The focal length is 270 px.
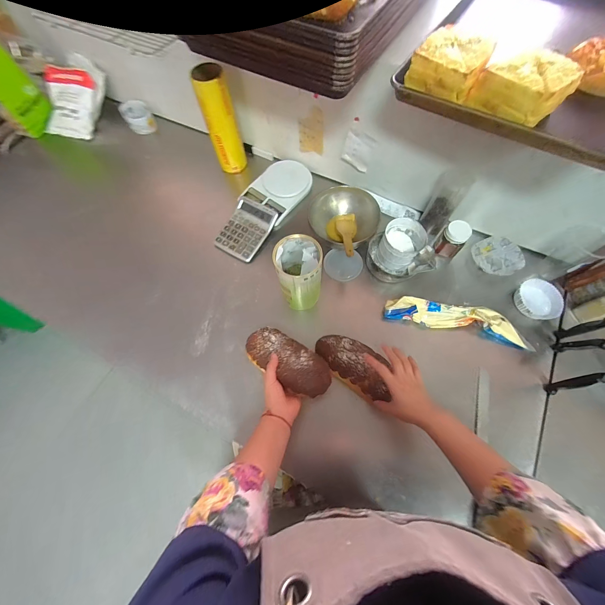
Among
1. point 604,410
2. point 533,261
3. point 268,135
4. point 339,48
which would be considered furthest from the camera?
point 268,135

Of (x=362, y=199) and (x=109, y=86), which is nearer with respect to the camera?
(x=362, y=199)

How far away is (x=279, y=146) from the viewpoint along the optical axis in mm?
895

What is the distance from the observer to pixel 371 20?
0.427 meters

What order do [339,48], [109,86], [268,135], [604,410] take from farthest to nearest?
[109,86] → [268,135] → [604,410] → [339,48]

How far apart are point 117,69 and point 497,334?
1481 millimetres

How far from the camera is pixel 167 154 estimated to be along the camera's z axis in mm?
1064

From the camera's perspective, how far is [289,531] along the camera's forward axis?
0.260 meters

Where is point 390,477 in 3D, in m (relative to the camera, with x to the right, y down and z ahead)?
(0.189, 0.376, 0.578)

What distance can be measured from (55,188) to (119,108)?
48.7 centimetres

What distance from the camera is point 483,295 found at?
2.487 feet

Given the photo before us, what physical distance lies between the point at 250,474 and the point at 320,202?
0.653 m

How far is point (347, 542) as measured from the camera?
0.780 feet

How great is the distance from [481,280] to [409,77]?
53.7cm

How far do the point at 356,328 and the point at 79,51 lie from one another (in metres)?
1.285

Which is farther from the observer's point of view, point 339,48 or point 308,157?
point 308,157

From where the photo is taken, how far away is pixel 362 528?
25.3 cm

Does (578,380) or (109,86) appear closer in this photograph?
(578,380)

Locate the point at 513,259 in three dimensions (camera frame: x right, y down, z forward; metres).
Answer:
(0.589, -0.120, 0.749)

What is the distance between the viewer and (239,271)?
81.1cm

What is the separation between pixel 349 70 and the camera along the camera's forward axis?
453mm

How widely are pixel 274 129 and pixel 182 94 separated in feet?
1.650

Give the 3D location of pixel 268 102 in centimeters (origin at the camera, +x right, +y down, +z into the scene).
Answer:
(-9.8, -57.0, 76.8)
